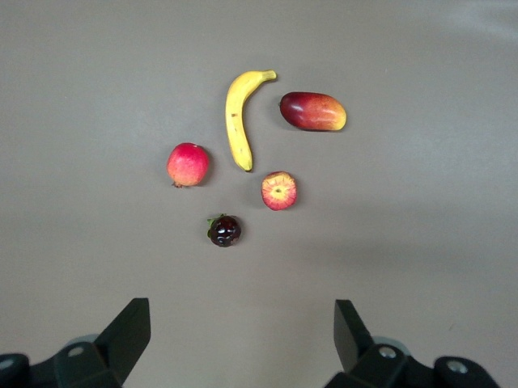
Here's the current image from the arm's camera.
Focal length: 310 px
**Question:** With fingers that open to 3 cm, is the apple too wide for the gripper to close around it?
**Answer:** yes

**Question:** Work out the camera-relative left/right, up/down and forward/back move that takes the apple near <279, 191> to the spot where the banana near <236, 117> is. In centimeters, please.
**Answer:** left: 7.7 cm, then up: 13.6 cm, then forward: 1.4 cm

